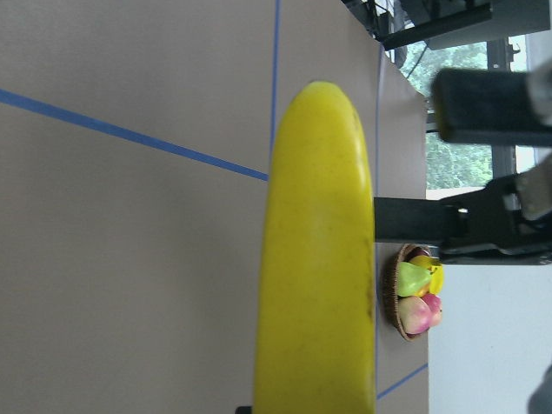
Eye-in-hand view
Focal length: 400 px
nearer the camera? pixel [363, 166] or pixel [79, 79]
A: pixel [79, 79]
B: pixel [363, 166]
-> B
Determine whether pixel [152, 19] is positioned at a distance of less than 0.5 m from the camera.
A: Yes
B: No
-> A
Depth reading at pixel [228, 35]?
A: 0.70 m
B: 0.47 m
C: 0.31 m
D: 1.06 m
-> B
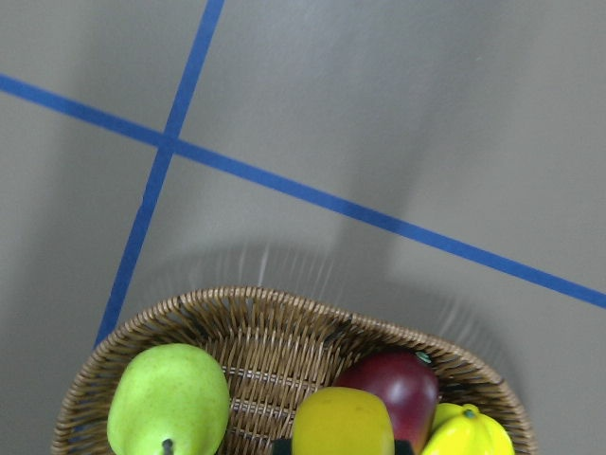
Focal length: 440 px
Determine whether pixel [102, 266] is positioned at a distance of less than 0.6 m from the camera.
A: No
B: Yes
-> B
Depth reading at pixel [458, 213]?
A: 0.30 m
B: 0.59 m
-> A
